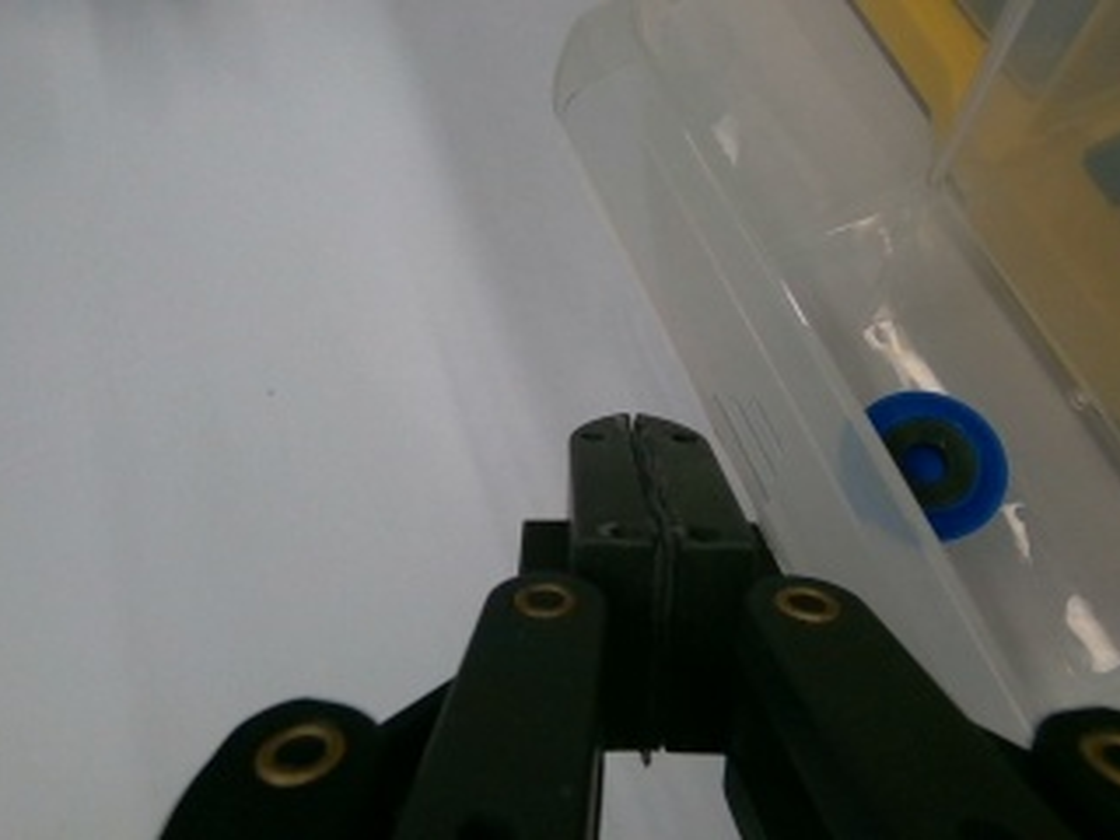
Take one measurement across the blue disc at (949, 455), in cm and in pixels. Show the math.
Real size ≈ 3.0 cm
Opposite edges: (913, 393), (987, 520)
Size in pixels = √((987 − 913)² + (520 − 393)²) = 147 px
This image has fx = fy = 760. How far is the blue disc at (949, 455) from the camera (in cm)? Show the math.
Depth = focal length × real size ÷ size in pixels = 760 × 3.0 ÷ 147 = 15.5 cm
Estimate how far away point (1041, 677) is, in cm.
15.6
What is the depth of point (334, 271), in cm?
20.8
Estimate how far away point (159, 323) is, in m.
0.210
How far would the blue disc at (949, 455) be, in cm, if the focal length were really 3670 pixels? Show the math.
Depth = focal length × real size ÷ size in pixels = 3670 × 3.0 ÷ 147 = 74.9 cm
